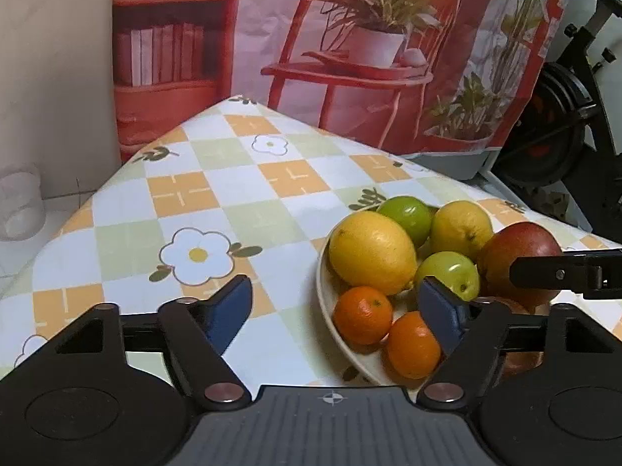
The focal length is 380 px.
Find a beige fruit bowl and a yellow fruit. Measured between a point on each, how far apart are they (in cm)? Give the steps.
Beige fruit bowl: at (334, 286), depth ≈ 25.2 cm
Yellow fruit: at (370, 250), depth ≈ 24.0 cm
Offset in the image plane ≈ 3.6 cm
Depth offset = 25.2 - 24.0 = 1.2 cm
Straight-line distance = √(offset in the image plane² + depth offset²) = √(3.6² + 1.2²) = 3.8 cm
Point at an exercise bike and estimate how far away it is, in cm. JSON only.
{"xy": [544, 151], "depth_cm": 123.8}
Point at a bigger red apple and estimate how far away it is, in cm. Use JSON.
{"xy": [522, 239], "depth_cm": 23.7}
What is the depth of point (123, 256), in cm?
24.3
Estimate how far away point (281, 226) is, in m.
0.311
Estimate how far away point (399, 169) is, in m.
0.435
